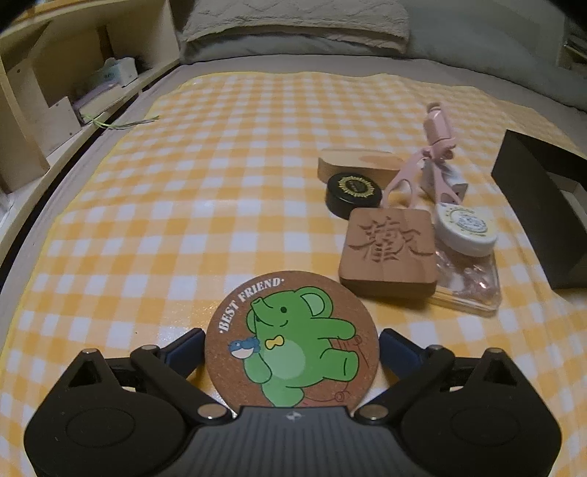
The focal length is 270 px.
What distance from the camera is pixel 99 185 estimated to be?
0.25 metres

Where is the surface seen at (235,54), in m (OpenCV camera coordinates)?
(-0.174, -0.655, 0.639)

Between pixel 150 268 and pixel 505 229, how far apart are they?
31.9cm

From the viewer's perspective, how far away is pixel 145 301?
0.17 meters

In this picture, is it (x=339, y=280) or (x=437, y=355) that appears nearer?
(x=437, y=355)

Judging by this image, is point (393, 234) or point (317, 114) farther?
point (317, 114)

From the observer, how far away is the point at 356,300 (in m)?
0.16

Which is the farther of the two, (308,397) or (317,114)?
(317,114)

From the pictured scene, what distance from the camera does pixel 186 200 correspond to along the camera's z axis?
22.9cm

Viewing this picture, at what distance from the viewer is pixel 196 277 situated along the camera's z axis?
178 millimetres

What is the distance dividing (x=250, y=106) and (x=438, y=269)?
37.0 cm

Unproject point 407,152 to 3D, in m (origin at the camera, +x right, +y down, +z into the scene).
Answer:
(0.140, -0.141, 0.294)

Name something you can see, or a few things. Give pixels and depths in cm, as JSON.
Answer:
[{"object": "elephant coaster", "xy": [291, 339], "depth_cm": 14.4}, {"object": "checked cloth", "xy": [183, 206], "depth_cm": 22.5}]

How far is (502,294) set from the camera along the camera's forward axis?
0.17 meters

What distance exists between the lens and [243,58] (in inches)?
25.01

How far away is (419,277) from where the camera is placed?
0.15 meters

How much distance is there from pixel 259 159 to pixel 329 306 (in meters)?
0.19

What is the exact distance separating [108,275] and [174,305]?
70 millimetres
